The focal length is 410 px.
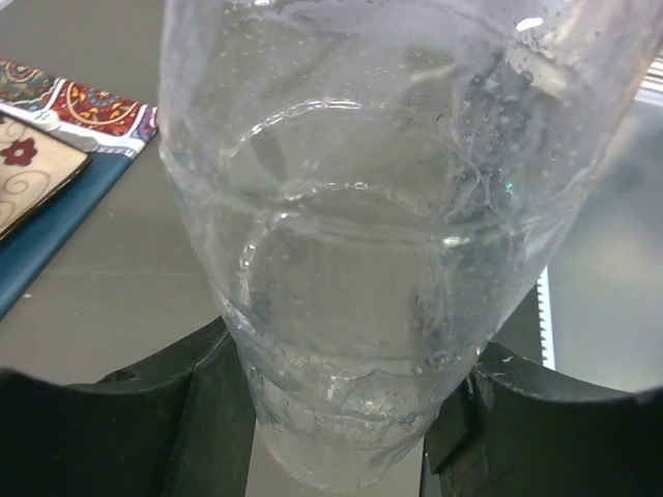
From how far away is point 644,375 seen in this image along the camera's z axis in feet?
1.40

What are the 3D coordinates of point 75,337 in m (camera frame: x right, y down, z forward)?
(-0.244, 0.082, 0.374)

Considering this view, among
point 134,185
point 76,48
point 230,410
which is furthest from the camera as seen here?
point 76,48

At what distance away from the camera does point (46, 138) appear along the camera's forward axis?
0.46 m

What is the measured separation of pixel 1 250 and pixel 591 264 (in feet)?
2.15

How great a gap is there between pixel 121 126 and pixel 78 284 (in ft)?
0.72

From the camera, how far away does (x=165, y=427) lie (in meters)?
0.06

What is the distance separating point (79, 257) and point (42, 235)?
0.142 feet

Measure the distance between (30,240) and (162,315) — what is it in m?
0.16

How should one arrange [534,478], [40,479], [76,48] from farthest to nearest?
1. [76,48]
2. [534,478]
3. [40,479]

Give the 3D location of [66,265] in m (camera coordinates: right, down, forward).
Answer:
(-0.275, 0.017, 0.409)

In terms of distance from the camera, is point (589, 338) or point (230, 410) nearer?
point (230, 410)

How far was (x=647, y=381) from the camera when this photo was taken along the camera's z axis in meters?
0.42

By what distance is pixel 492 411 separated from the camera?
0.07 meters

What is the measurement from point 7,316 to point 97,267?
0.09 m

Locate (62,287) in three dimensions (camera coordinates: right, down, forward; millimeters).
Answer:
(-272, 38, 397)

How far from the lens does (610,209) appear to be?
55.0cm

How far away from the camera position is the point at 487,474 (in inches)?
3.02

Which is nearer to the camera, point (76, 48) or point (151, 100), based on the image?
point (151, 100)

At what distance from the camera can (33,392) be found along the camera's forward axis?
0.04 meters

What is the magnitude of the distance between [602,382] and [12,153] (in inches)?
27.22

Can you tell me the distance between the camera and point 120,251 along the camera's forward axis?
425 millimetres

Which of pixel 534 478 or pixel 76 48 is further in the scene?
pixel 76 48
